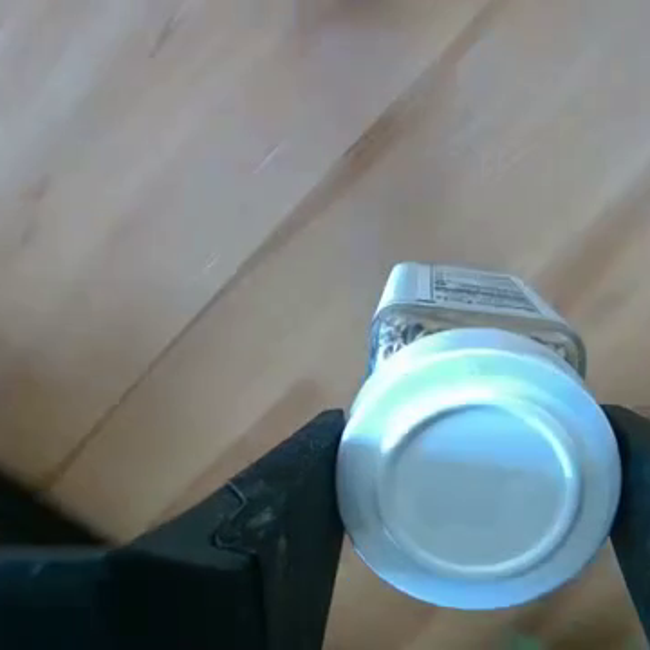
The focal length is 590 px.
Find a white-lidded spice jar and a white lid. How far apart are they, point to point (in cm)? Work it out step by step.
White-lidded spice jar: at (482, 479), depth ≈ 8.6 cm
White lid: at (354, 488), depth ≈ 8.8 cm
Difference across the image ≈ 1.9 cm
Depth difference = 8.8 − 8.6 = 0.2 cm
Distance = √(difference across the image² + depth difference²) = √(1.9² + 0.2²) = 1.9 cm
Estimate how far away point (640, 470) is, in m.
0.08
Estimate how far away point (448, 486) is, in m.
0.09
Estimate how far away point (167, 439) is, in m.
0.24
